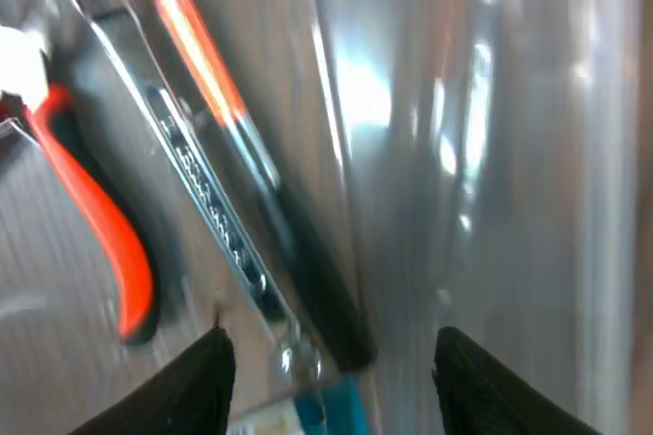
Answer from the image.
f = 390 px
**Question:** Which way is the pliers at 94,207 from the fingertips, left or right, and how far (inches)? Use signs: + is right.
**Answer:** -2.8

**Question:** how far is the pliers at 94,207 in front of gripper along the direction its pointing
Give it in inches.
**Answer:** 1.4

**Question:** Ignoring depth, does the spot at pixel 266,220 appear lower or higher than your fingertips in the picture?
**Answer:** higher

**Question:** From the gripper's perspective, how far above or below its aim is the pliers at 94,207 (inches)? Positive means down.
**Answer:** -1.0

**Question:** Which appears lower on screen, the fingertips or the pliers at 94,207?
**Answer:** the fingertips

